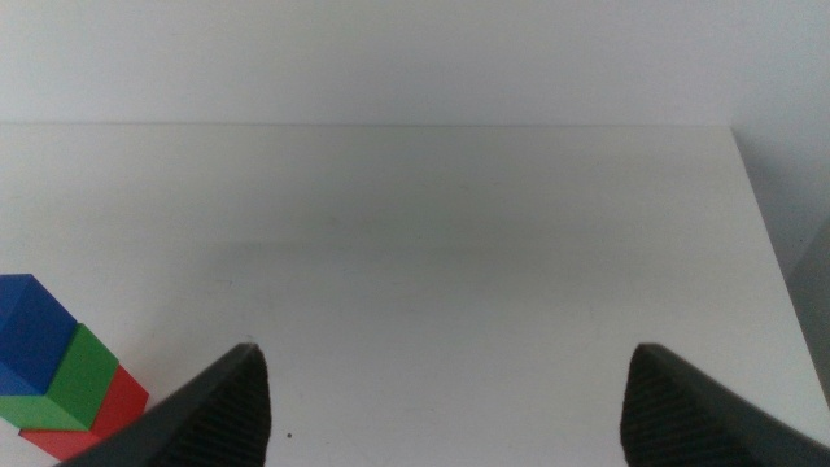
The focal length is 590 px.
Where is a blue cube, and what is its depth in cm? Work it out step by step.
Position in the image: (35, 322)
Opposite edges: (38, 282), (38, 395)
Span in the image = 395 - 282 = 113 px
True span ~ 6.3 cm
Distance from the camera = focal length * true span / span in the image = 590 * 6.3 / 113 = 32.9 cm
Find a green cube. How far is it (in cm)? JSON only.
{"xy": [61, 409], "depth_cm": 34.6}
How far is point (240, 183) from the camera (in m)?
0.593
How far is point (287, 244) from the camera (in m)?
0.538
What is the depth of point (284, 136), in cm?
63.7
